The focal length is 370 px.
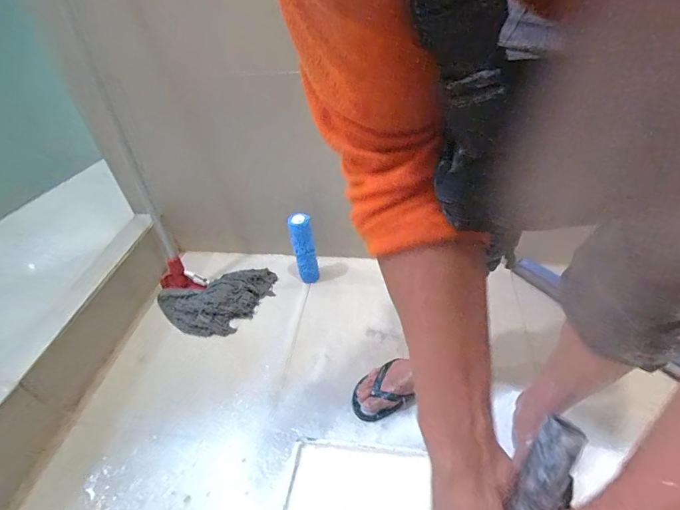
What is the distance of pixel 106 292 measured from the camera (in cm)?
101.1

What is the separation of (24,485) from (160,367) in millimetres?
329

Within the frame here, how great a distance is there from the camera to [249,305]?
42.67 inches

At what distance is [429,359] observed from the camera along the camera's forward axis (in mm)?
271

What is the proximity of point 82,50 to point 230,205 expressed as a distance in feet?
1.776

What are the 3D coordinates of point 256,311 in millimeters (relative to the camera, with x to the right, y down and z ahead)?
(-242, 163, 1080)

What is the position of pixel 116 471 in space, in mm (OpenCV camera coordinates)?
(-470, 455, 782)

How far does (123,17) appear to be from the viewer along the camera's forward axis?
71.6cm

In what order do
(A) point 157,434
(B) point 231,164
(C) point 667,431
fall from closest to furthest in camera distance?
(C) point 667,431, (A) point 157,434, (B) point 231,164

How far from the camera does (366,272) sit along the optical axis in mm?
1153

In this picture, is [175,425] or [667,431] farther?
[175,425]

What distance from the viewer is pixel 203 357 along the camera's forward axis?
3.212 feet

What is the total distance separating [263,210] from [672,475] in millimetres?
1150

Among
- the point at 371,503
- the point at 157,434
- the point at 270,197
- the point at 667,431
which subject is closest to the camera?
the point at 667,431

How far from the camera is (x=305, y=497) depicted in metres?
0.694

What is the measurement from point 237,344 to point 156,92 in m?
0.655

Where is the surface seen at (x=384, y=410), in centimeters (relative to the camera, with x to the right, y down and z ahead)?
(9.9, 34.4, 82.4)

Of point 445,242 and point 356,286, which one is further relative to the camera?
point 356,286

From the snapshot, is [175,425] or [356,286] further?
[356,286]

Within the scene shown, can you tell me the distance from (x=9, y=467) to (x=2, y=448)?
0.042 m

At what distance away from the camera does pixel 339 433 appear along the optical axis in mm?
807

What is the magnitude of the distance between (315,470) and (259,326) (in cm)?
42.9

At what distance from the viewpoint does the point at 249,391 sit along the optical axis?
2.954 ft
